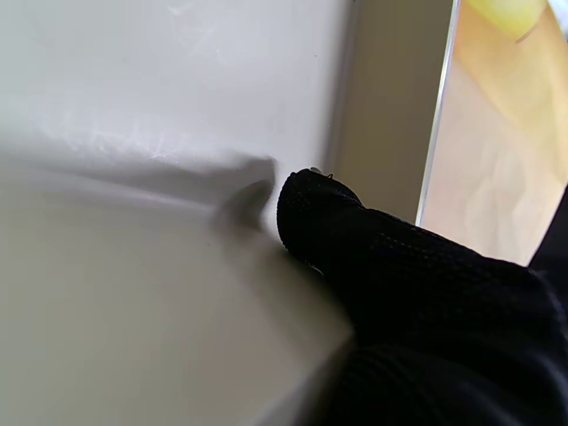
Depth comparison between the spot at pixel (54, 180) and the spot at pixel (245, 167): which is farther?
The spot at pixel (245, 167).

Compared with the spot at pixel (403, 76), is the spot at pixel (99, 106) farther from the camera?
No.

How far back from the lens is the spot at pixel (486, 206)?
750 millimeters.

Distance between the spot at pixel (403, 76) and the spot at pixel (486, 206) please
718 millimeters.

Q: distance between the spot at pixel (54, 180) and the spot at pixel (99, 106)?
26 millimeters.

What depth would a depth sensor at the camera report for the spot at pixel (325, 128)?
156 millimeters.

How far into the scene is the spot at pixel (544, 94), counting from the camera?
873 millimeters.

